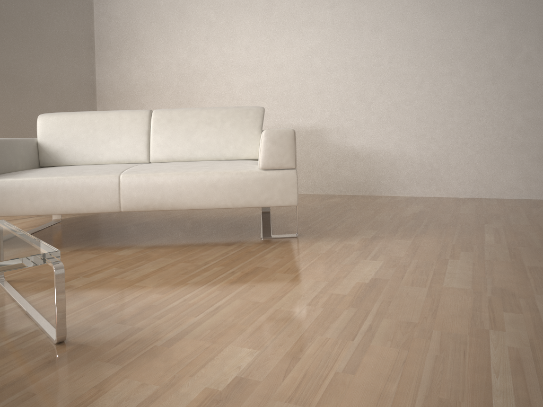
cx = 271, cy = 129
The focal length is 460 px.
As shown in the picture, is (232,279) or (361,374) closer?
(361,374)

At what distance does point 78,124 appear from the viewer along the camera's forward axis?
295cm

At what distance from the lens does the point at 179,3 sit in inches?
186

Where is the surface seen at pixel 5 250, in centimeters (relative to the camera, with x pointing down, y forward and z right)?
(34, 131, -75)

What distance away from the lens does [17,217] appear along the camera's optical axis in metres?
3.41

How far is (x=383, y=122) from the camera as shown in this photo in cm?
389

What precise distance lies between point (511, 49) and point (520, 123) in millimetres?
558

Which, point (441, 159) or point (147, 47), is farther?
point (147, 47)

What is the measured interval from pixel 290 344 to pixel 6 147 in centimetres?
208

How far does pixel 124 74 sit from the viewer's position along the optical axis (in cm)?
502

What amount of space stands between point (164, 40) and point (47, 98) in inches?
50.4

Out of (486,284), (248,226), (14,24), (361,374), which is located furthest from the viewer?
(14,24)

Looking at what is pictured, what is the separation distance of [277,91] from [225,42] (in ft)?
2.41

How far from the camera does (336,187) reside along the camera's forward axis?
4.06 metres

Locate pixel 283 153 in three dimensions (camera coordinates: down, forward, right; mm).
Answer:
(121, 2316, 60)

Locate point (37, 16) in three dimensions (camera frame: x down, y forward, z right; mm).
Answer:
(-1097, 4523, -2275)

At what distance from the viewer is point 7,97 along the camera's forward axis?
4.20 meters

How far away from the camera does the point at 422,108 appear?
376cm

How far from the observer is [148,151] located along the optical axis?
292cm

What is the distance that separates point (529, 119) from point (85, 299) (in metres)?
3.22

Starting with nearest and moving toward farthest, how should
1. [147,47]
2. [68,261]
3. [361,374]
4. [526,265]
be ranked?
1. [361,374]
2. [526,265]
3. [68,261]
4. [147,47]

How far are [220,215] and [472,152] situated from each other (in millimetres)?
2004

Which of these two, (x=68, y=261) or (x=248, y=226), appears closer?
(x=68, y=261)
